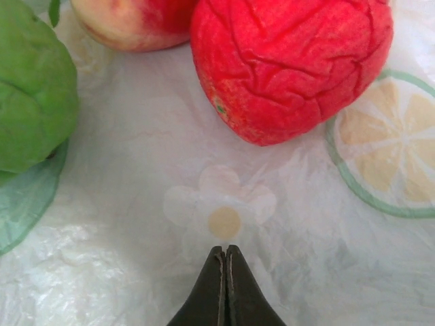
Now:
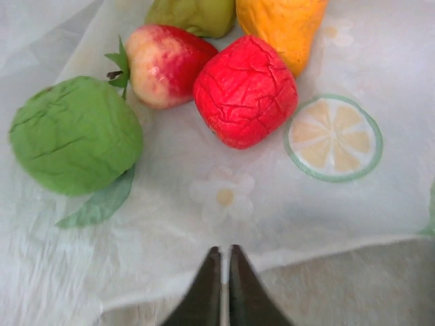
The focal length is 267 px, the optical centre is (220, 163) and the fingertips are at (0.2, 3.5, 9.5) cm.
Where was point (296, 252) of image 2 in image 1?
out of view
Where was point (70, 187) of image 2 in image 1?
out of view
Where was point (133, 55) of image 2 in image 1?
out of view
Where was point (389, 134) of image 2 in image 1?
out of view
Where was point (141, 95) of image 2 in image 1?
[89, 16]
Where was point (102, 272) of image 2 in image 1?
out of view
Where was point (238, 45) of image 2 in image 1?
out of view
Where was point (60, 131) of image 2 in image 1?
out of view
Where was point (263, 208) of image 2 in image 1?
[287, 245]
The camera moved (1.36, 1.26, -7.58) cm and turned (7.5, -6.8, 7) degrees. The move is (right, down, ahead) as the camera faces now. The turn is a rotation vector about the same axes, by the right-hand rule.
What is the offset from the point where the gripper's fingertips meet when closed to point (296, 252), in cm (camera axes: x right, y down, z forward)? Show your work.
In image 1: out of view, so can't triangulate
Depth by eye ≈ 15.4 cm
Right of the camera = (x - centre x) × depth / focal length = (296 - 220) × 15.4 / 267 = 4.4 cm
Down from the camera = (y - centre y) × depth / focal length = (252 - 163) × 15.4 / 267 = 5.1 cm
From the fingertips = (right, down, depth) - fingertips = (4.4, 5.1, 15.4) - (0.2, 3.5, 9.5) = (4.2, 1.6, 5.9) cm
Would closing now pinch that exact spot? no
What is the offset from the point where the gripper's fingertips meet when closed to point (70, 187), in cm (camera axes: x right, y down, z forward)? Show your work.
In image 1: out of view, so can't triangulate
Depth by eye ≈ 14.9 cm
Right of the camera = (x - centre x) × depth / focal length = (70 - 220) × 14.9 / 267 = -8.4 cm
Down from the camera = (y - centre y) × depth / focal length = (187 - 163) × 14.9 / 267 = 1.3 cm
From the fingertips = (right, down, depth) - fingertips = (-8.4, 1.3, 14.9) - (0.2, 3.5, 9.5) = (-8.6, -2.2, 5.4) cm
Would closing now pinch that exact spot? no
